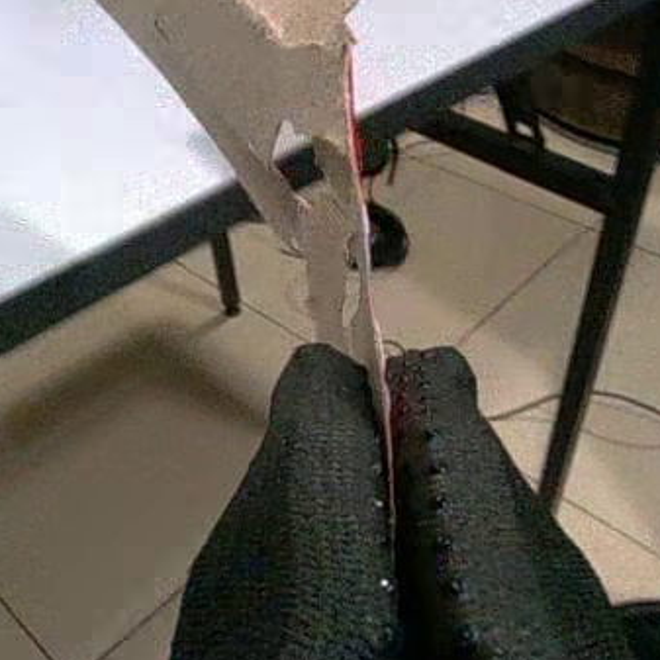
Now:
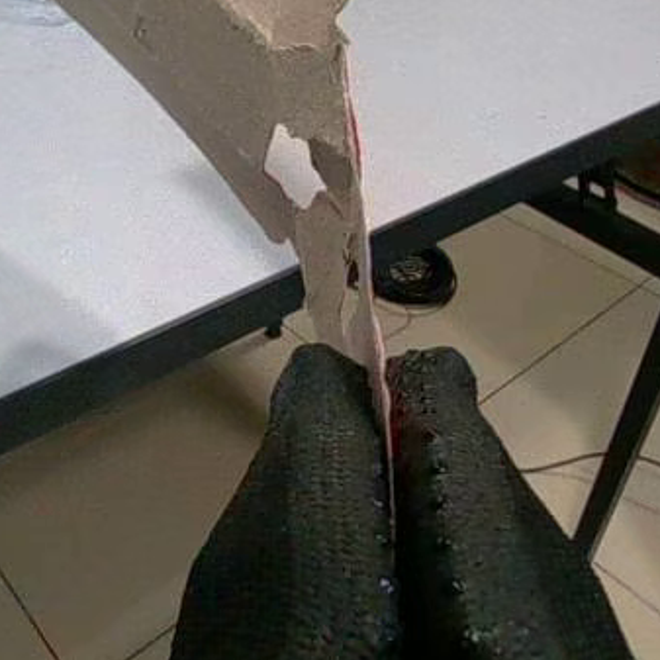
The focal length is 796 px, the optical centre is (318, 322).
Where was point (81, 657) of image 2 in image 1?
[69, 647]
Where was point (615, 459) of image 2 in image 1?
[572, 395]
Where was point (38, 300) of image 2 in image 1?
out of view
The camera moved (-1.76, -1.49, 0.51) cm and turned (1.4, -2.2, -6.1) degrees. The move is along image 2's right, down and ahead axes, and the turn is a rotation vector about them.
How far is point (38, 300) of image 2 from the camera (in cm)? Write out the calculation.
Match in image 1: out of view, so can't triangulate
Estimated depth ≈ 21.0 cm
